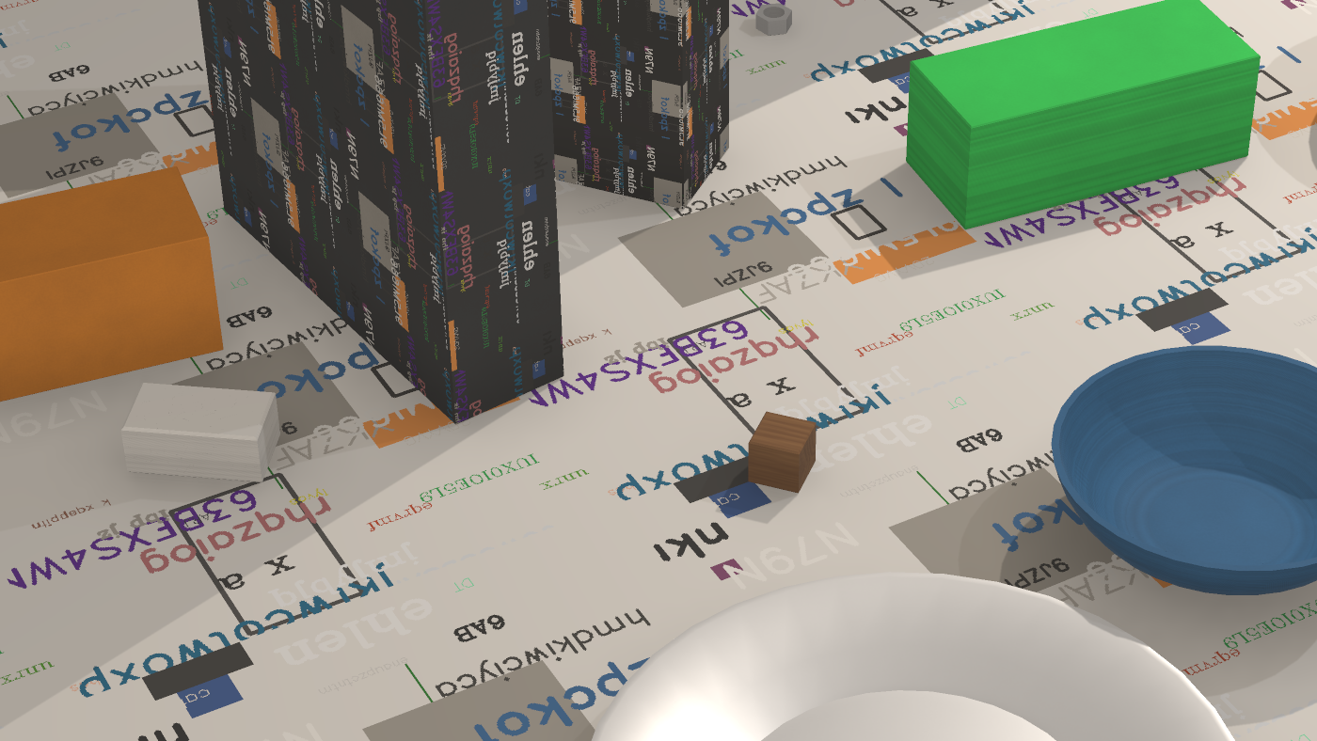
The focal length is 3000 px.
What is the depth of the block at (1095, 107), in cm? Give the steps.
Real span ≈ 16.5 cm
Opposite edges: (906, 153), (1259, 68)
Span in the image = √((1259 - 906)² + (153 - 68)²) = 363 px
Depth = focal length × real span / span in the image = 3000 × 16.5 / 363 = 136.4 cm
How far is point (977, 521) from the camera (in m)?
1.199
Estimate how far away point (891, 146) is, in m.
1.412
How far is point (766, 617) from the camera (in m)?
1.133
